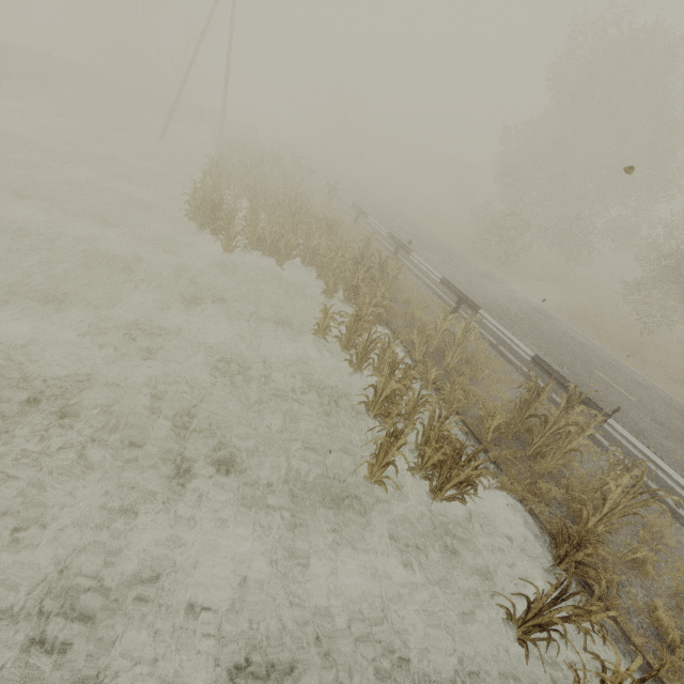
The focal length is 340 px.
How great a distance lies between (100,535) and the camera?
4410 mm

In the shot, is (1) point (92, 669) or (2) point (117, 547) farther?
(2) point (117, 547)

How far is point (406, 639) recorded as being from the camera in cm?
453

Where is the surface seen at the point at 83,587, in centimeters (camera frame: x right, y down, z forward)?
(-299, 284, 396)

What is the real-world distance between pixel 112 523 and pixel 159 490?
26.4 inches

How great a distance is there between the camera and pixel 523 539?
6.25 m

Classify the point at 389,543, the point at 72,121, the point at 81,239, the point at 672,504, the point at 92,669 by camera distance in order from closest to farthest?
the point at 92,669
the point at 389,543
the point at 672,504
the point at 81,239
the point at 72,121

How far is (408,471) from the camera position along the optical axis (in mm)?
6906

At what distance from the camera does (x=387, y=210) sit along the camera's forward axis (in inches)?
1032

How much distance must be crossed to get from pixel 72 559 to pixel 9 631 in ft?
2.38

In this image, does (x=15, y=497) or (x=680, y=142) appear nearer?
(x=15, y=497)

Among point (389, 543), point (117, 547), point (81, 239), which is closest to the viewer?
point (117, 547)

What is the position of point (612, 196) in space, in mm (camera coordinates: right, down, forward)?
(18022, -9704, 22750)

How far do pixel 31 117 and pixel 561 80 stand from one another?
32420mm

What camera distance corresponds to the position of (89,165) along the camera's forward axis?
15.4m

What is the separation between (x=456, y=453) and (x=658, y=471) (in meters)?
4.92

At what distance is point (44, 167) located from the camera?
44.5 feet

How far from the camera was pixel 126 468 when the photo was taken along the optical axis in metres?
5.21

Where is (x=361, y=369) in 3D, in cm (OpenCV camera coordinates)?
(54, 74, 931)

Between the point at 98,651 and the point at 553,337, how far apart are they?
51.0 ft

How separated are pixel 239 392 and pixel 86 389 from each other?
2669mm

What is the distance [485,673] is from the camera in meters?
4.49

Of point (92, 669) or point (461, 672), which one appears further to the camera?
point (461, 672)
